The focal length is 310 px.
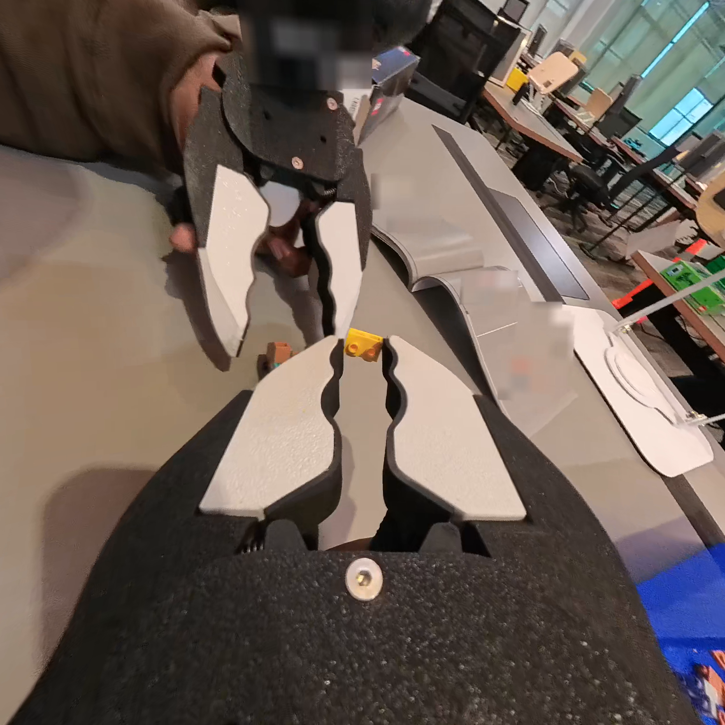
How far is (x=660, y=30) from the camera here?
15.113 ft

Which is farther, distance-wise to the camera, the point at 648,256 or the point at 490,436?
the point at 648,256

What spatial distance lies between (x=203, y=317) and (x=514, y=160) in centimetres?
517.5

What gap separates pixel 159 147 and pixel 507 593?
301 mm

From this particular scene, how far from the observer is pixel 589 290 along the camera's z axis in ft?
1.671

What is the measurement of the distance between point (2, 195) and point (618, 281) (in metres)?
4.358

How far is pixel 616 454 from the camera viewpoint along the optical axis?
309 mm

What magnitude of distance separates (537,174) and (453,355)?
14.327 ft

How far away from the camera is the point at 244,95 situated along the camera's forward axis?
148mm

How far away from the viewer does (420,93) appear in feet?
6.257

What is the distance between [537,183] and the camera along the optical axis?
365.8 centimetres

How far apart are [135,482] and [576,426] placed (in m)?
0.353

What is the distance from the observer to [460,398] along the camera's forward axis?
0.309ft

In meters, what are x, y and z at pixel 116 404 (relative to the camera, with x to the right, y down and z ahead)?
(-0.124, 0.021, 0.160)

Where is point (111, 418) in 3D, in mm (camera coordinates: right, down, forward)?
(-124, 28, 156)

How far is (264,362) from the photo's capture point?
0.198 meters

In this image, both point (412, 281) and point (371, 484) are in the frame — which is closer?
point (371, 484)

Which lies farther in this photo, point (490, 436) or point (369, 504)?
point (369, 504)

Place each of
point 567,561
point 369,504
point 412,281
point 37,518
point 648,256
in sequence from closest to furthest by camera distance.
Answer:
point 567,561
point 37,518
point 369,504
point 412,281
point 648,256

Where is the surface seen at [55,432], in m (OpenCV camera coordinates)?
(-0.140, 0.032, 0.145)

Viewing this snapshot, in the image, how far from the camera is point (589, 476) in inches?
10.84

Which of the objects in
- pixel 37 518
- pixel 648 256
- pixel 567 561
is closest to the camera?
pixel 567 561

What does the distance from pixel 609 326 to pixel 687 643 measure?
43.8 cm
